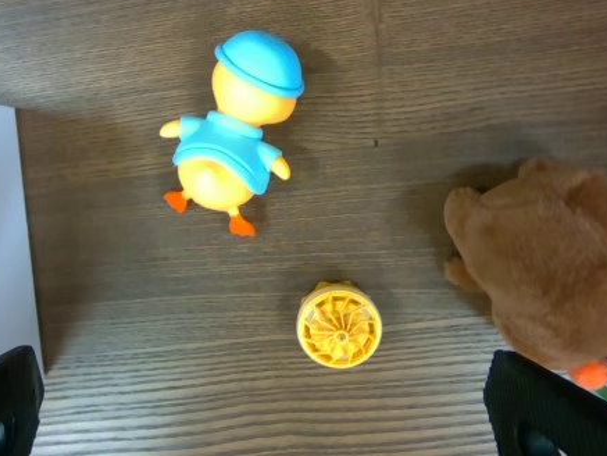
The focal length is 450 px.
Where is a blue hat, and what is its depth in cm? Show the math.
Location: (260, 59)
Opposite edges: (225, 41), (301, 79)
Apparent span = √((301 - 225)² + (79 - 41)²) = 85 px
Real span ≈ 4.6 cm
Depth = focal length × real span / apparent span = 450 × 4.6 / 85 = 24.4 cm
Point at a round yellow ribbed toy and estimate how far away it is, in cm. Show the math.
Location: (341, 321)
Opposite edges: (339, 282), (339, 367)
Apparent span = 367 - 282 = 85 px
Real span ≈ 5.3 cm
Depth = focal length × real span / apparent span = 450 × 5.3 / 85 = 28.1 cm
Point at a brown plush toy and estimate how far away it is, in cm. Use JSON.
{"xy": [550, 234], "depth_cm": 20.7}
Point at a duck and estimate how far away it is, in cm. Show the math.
Location: (225, 163)
Opposite edges: (196, 202), (288, 45)
Apparent span = √((288 - 196)² + (202 - 45)²) = 182 px
Real span ≈ 10.1 cm
Depth = focal length × real span / apparent span = 450 × 10.1 / 182 = 25.0 cm
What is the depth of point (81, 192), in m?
0.302
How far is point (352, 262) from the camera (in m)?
0.294
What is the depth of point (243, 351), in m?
0.304
